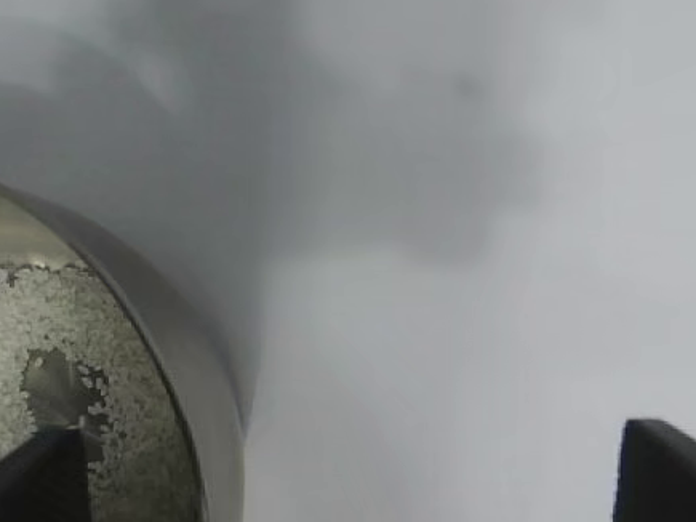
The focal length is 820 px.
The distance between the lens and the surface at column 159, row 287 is 292 mm.
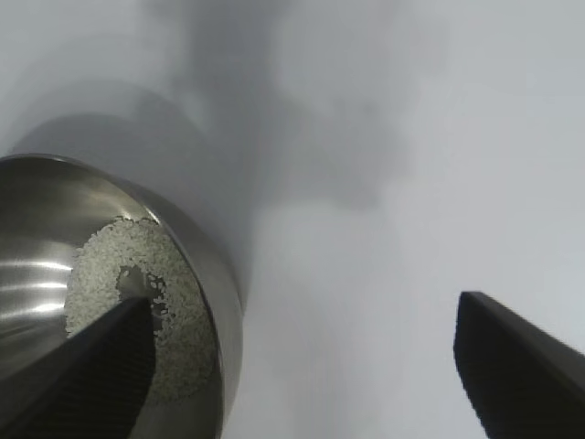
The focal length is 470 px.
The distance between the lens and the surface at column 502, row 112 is 288 mm.
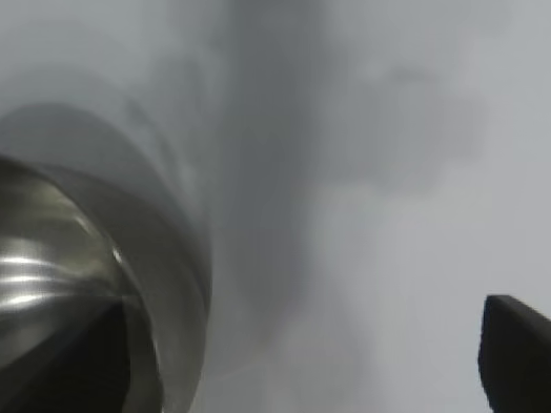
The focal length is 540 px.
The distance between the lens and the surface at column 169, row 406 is 245 mm.
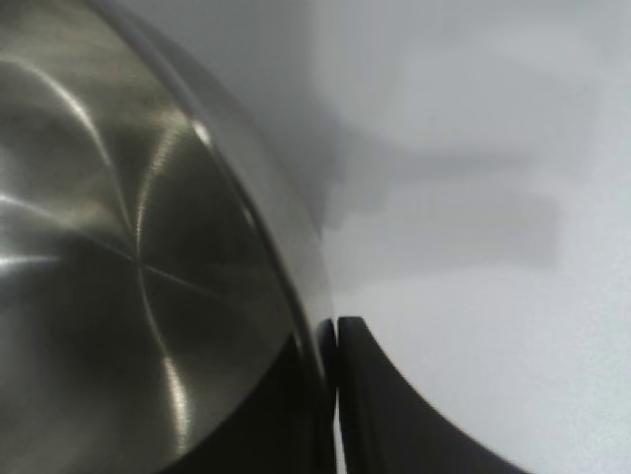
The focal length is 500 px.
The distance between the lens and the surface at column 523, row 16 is 161 mm.
